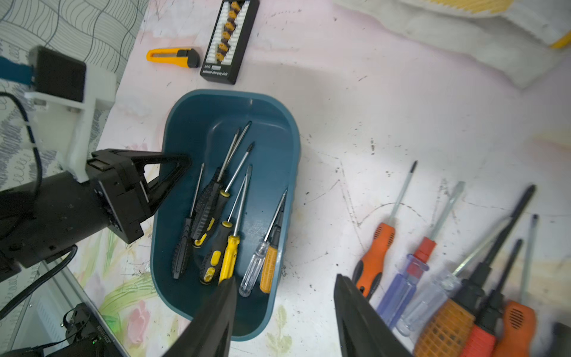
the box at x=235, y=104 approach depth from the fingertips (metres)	0.190
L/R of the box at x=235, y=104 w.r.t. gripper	left
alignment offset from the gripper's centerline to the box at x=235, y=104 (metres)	0.059 to the left, 0.051 up
